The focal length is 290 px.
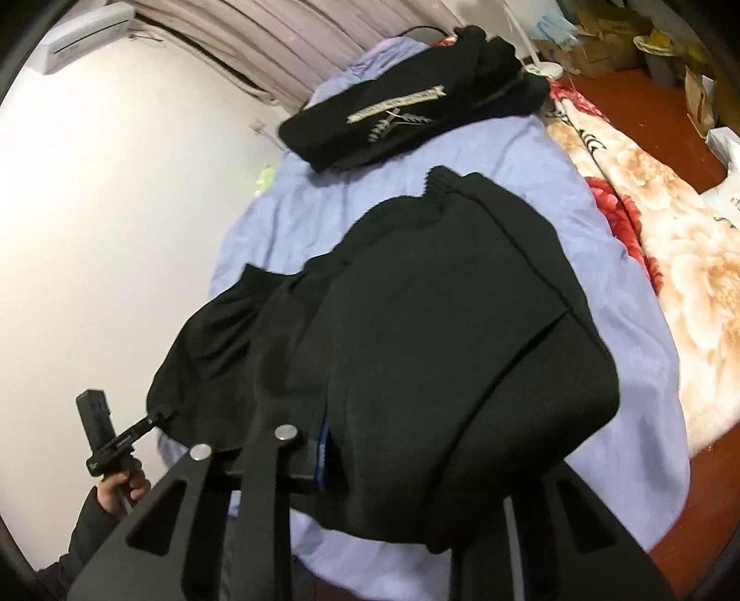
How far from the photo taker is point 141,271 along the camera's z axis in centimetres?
69.4

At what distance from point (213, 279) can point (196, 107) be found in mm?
1198

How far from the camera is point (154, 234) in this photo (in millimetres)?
755

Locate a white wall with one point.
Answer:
[115, 208]

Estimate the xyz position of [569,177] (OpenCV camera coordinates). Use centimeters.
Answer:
(21.3, -14.1, 22.1)

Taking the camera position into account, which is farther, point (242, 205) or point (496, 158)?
point (242, 205)

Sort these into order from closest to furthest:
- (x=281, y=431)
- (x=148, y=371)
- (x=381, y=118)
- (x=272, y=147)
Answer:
(x=281, y=431), (x=381, y=118), (x=148, y=371), (x=272, y=147)

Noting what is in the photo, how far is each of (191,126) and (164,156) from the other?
10.82 inches

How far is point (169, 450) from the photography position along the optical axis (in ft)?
1.15

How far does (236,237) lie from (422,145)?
0.45m

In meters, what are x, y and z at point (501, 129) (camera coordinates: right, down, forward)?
(0.189, -0.259, 0.313)

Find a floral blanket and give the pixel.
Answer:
(670,222)

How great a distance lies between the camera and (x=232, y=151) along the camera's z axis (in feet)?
3.71

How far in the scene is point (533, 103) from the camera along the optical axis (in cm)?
31.2

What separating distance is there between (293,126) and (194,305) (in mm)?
664

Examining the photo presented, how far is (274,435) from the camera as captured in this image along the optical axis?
79mm

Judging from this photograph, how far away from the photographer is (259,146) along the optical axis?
128.8cm

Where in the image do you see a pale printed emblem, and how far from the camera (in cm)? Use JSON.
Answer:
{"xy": [407, 115], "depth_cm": 38.6}

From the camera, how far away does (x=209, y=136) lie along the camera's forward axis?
1.03 meters

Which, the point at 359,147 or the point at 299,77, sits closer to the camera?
the point at 359,147

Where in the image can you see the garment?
[440, 323]
